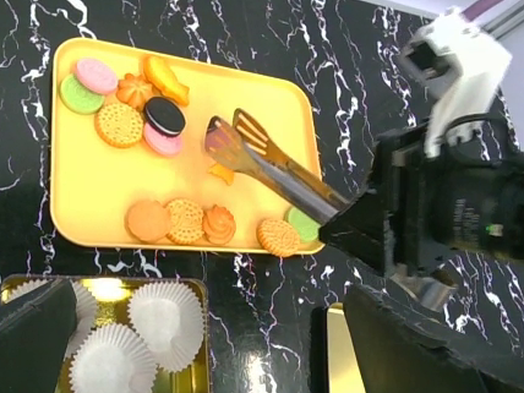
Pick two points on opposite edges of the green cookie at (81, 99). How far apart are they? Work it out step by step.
Real size: about 4.2 cm
Edge pixels: (61, 84), (97, 110)
Apparent size = sqrt((97 - 61)^2 + (110 - 84)^2) = 44 px
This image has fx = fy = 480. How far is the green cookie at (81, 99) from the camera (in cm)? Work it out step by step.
Distance = focal length * real size / apparent size = 480 * 4.2 / 44 = 45.8 cm
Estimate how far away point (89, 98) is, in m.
0.473
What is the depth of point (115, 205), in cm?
46.1
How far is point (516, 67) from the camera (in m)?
0.859
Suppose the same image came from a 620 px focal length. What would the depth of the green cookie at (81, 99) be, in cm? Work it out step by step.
Distance = focal length * real size / apparent size = 620 * 4.2 / 44 = 59.2 cm
